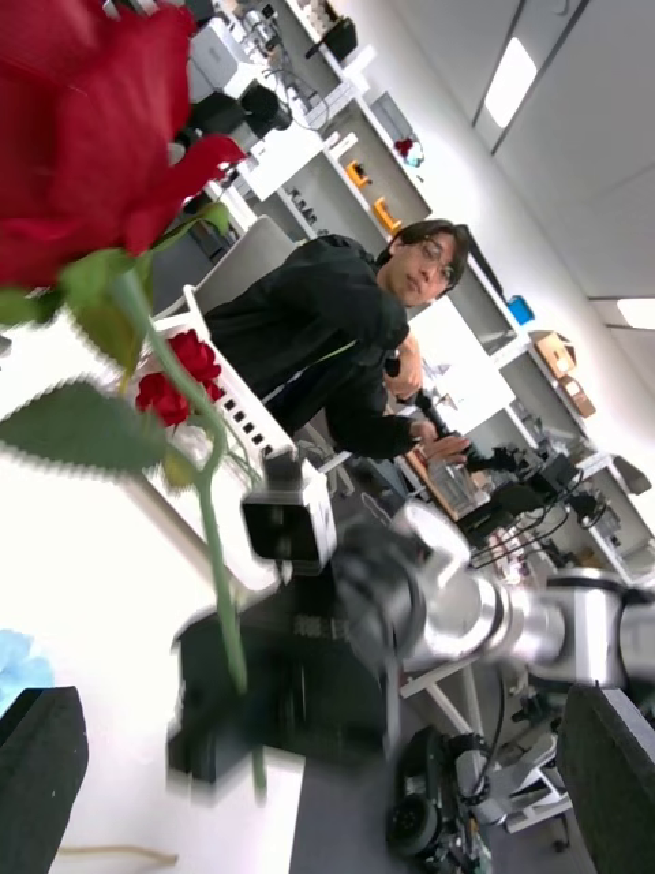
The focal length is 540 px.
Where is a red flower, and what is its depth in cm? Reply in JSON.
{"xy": [157, 392], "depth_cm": 77.3}
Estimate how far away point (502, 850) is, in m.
2.69
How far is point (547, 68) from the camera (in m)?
3.44
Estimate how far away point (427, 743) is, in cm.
236.0
